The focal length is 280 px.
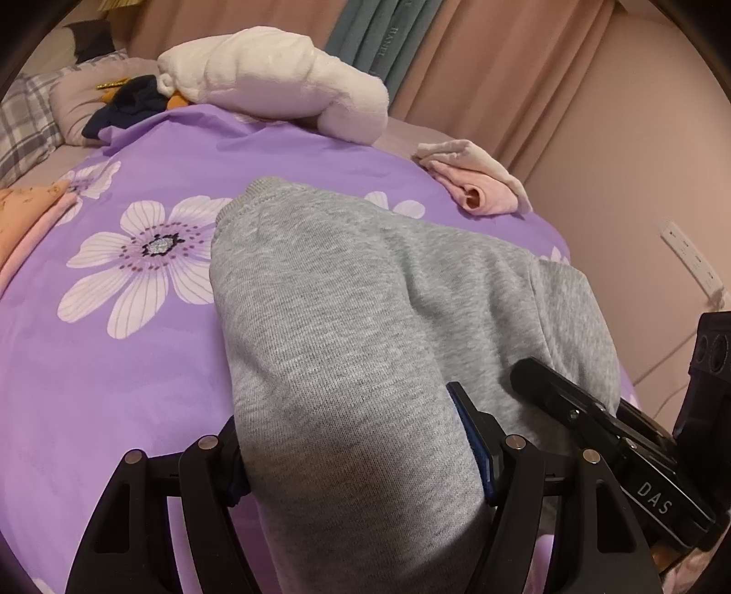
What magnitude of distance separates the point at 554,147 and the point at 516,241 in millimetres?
1143

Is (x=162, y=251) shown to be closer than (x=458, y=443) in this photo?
No

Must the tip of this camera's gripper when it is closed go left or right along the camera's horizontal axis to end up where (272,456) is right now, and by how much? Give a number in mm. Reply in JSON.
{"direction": "left", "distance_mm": 26}

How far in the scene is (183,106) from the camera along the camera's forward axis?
1.170ft

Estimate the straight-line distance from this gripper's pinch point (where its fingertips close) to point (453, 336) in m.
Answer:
0.05

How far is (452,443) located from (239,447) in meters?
0.07

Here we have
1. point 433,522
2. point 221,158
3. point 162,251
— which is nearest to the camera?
point 433,522

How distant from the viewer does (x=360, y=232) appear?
0.13 meters

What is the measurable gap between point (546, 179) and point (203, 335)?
5.583 feet

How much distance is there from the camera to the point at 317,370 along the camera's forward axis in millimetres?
78

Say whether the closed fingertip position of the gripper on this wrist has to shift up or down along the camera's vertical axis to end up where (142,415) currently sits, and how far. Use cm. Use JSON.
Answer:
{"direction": "down", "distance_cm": 3.8}

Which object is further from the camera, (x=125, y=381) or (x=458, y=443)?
(x=125, y=381)

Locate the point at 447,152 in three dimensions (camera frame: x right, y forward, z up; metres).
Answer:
(0.201, 0.580, 0.389)

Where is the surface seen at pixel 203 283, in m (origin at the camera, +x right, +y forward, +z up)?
(-0.160, 0.248, 0.031)

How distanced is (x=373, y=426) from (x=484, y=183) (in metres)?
0.63

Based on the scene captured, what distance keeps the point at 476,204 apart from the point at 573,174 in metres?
1.07

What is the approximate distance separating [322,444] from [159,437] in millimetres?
157

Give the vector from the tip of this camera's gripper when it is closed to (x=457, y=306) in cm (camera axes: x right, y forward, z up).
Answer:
(4.6, 0.5, 3.8)

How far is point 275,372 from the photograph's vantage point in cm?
8.0

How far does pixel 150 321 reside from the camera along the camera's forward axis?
0.20 m

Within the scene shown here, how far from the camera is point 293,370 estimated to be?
0.08 meters

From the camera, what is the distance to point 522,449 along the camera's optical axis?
0.07m

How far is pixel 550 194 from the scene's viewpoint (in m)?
1.19

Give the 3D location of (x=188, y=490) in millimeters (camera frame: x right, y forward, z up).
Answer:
(-44, 50, -44)

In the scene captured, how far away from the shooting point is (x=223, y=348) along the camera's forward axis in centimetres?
20.6

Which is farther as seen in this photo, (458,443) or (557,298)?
(557,298)

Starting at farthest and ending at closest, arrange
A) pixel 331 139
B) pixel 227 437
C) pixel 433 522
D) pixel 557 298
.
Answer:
pixel 331 139
pixel 557 298
pixel 227 437
pixel 433 522
